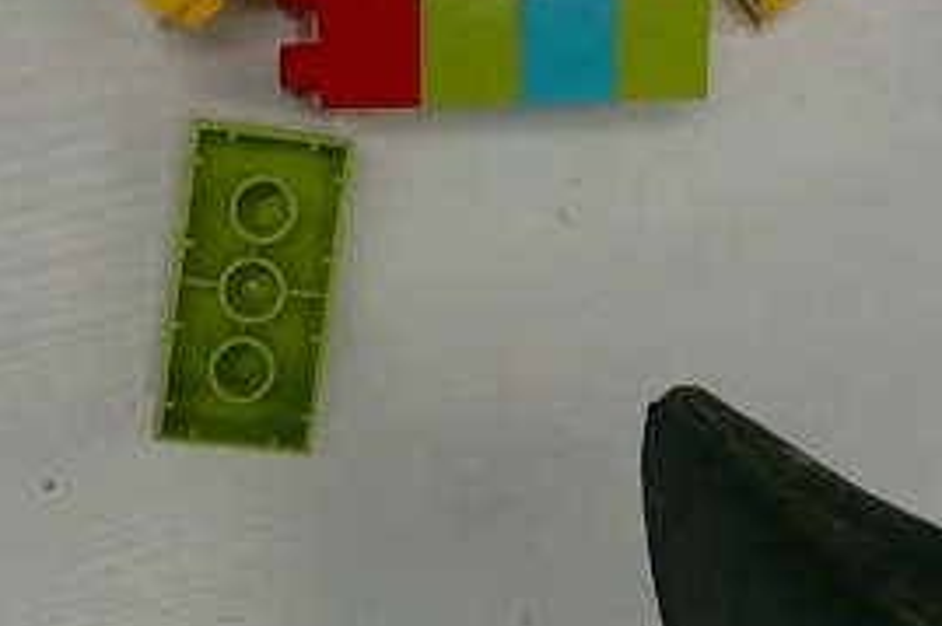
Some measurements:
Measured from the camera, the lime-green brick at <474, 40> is 25.5 centimeters away.
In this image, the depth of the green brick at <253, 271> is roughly 27.1 centimeters.
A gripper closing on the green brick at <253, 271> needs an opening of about 3.1 centimeters.
